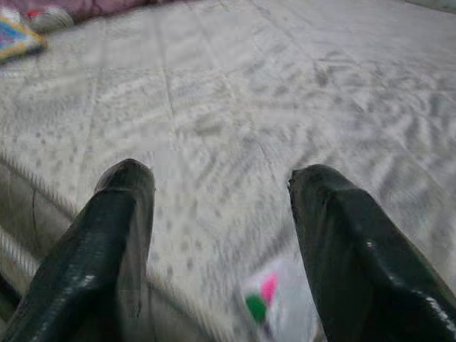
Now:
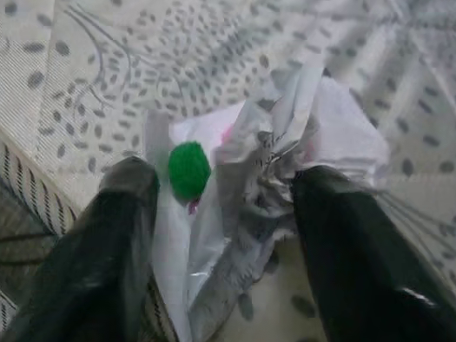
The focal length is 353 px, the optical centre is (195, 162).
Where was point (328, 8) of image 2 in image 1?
hidden
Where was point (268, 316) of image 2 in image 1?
out of view
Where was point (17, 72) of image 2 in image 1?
[180, 259]
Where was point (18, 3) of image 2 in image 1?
[171, 220]
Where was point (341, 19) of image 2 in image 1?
hidden
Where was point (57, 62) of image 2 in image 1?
[197, 252]
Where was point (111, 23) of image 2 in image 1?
[217, 227]
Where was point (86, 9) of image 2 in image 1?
[204, 220]
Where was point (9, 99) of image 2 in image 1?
[180, 274]
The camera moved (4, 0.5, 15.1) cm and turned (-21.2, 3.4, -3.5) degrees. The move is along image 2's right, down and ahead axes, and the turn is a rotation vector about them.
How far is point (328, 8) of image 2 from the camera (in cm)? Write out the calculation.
Match in image 1: hidden, so can't triangulate
Depth by eye: about 20.1 cm
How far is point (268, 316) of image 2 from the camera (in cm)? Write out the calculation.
Match in image 1: out of view, so can't triangulate
Depth by eye: about 10.8 cm
